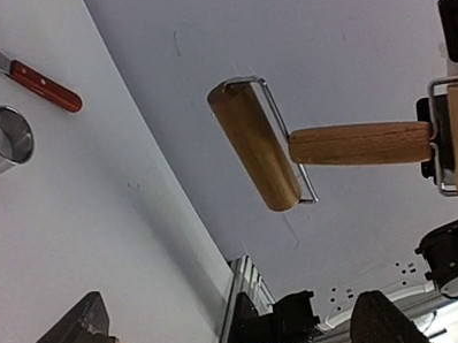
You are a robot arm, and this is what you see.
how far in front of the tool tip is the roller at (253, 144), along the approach About 7 inches.
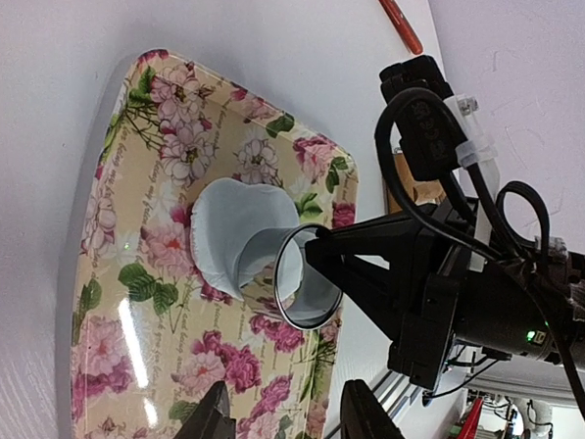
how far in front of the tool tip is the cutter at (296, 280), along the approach About 4 inches.
